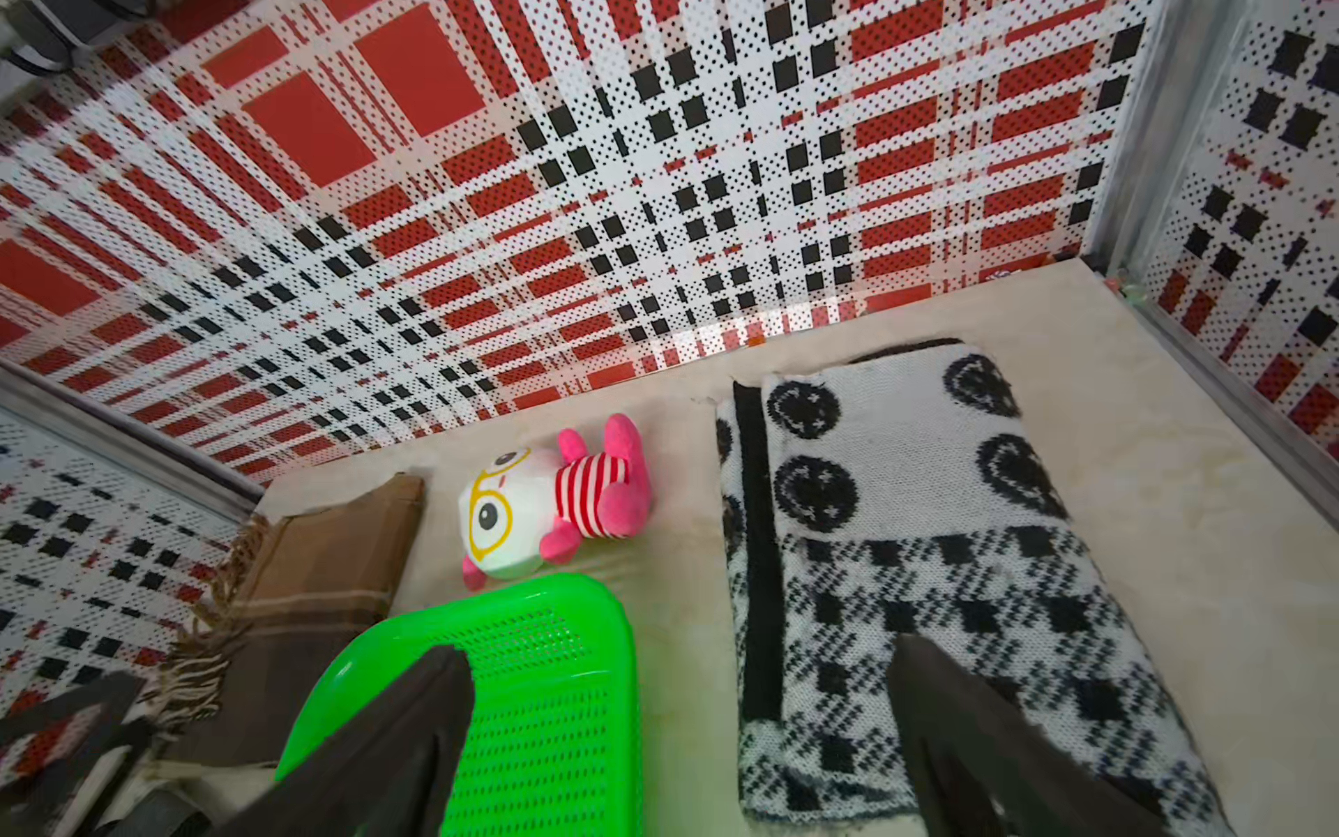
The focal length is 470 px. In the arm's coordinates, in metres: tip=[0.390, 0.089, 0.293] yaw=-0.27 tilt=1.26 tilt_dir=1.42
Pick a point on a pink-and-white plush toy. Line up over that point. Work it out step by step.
Pink-and-white plush toy: pixel (545, 508)
Going straight down, the gripper lands: below the image
Gap right in the image ≈ -0.202 m
Gap up in the image ≈ 0.218 m
Image right, in the arm's axes = (cos(yaw), sin(yaw)) = (cos(-0.27), sin(-0.27)) = (0.964, -0.267)
Image up, in the arm's axes = (-sin(yaw), cos(yaw)) = (0.267, 0.964)
Move = gap right × image right + gap up × image up = -0.202 × (0.964, -0.267) + 0.218 × (0.267, 0.964) = (-0.137, 0.264) m
New position = tip + move = (0.390, 0.089) + (-0.137, 0.264) = (0.253, 0.353) m
Length of the move = √((-0.137)² + 0.264²) = 0.297 m
Lined up before the move (within 0.02 m)? 0.297 ≥ 0.02, so no
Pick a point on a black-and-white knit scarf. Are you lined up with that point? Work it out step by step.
Black-and-white knit scarf: pixel (905, 508)
Going straight down, the gripper lands: below the image
Gap right in the image ≈ 0.098 m
Gap up in the image ≈ 0.174 m
Image right, in the arm's axes = (cos(yaw), sin(yaw)) = (cos(-0.27), sin(-0.27)) = (0.964, -0.267)
Image up, in the arm's axes = (-sin(yaw), cos(yaw)) = (0.267, 0.964)
Move = gap right × image right + gap up × image up = 0.098 × (0.964, -0.267) + 0.174 × (0.267, 0.964) = (0.141, 0.142) m
New position = tip + move = (0.390, 0.089) + (0.141, 0.142) = (0.531, 0.231) m
Length of the move = √(0.141² + 0.142²) = 0.200 m
Lined up (within 0.02 m)? 0.200 ≥ 0.02, so no
